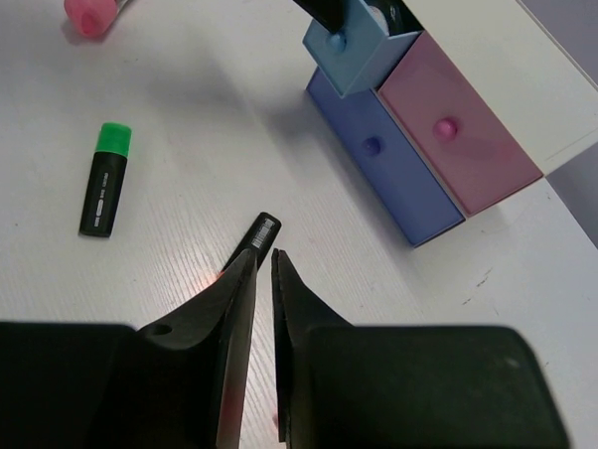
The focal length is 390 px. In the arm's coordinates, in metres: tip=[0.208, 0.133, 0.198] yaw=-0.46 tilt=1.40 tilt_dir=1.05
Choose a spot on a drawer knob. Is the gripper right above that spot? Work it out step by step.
Drawer knob: pixel (335, 43)
Going straight down, the gripper lands at: (193, 344)
Offset right in the picture ≈ 0.072 m
Offset up in the picture ≈ 0.228 m
Picture right, in the arm's axes = (cos(yaw), sin(yaw)) = (cos(-0.46), sin(-0.46)) = (0.896, -0.444)
Picture up, in the arm's axes = (-sin(yaw), cos(yaw)) = (0.444, 0.896)
Move = offset right × picture right + offset up × picture up = 0.072 × (0.896, -0.444) + 0.228 × (0.444, 0.896) = (0.166, 0.172) m
New position = tip + move = (0.208, 0.133) + (0.166, 0.172) = (0.374, 0.305) m
Distance to move = √(0.166² + 0.172²) = 0.239 m
Lined up (within 0.02 m)? 0.239 ≥ 0.02, so no
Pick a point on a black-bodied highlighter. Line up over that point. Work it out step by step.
Black-bodied highlighter: pixel (263, 232)
Going straight down, the gripper lands at: (193, 344)
Offset right in the picture ≈ 0.049 m
Offset up in the picture ≈ 0.099 m
Picture right, in the arm's axes = (cos(yaw), sin(yaw)) = (cos(-0.46), sin(-0.46)) = (0.896, -0.444)
Picture up, in the arm's axes = (-sin(yaw), cos(yaw)) = (0.444, 0.896)
Move = offset right × picture right + offset up × picture up = 0.049 × (0.896, -0.444) + 0.099 × (0.444, 0.896) = (0.088, 0.067) m
New position = tip + move = (0.208, 0.133) + (0.088, 0.067) = (0.296, 0.200) m
Distance to move = √(0.088² + 0.067²) = 0.111 m
Lined up to begin with (within 0.02 m)? 0.111 ≥ 0.02, so no
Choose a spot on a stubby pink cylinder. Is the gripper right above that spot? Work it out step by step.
Stubby pink cylinder: pixel (97, 2)
Going straight down, the gripper lands at: (193, 344)
Offset right in the picture ≈ -0.137 m
Offset up in the picture ≈ 0.306 m
Picture right, in the arm's axes = (cos(yaw), sin(yaw)) = (cos(-0.46), sin(-0.46)) = (0.896, -0.444)
Picture up, in the arm's axes = (-sin(yaw), cos(yaw)) = (0.444, 0.896)
Move = offset right × picture right + offset up × picture up = -0.137 × (0.896, -0.444) + 0.306 × (0.444, 0.896) = (0.013, 0.335) m
New position = tip + move = (0.208, 0.133) + (0.013, 0.335) = (0.221, 0.468) m
Distance to move = √(0.013² + 0.335²) = 0.335 m
Lined up (within 0.02 m)? 0.335 ≥ 0.02, so no
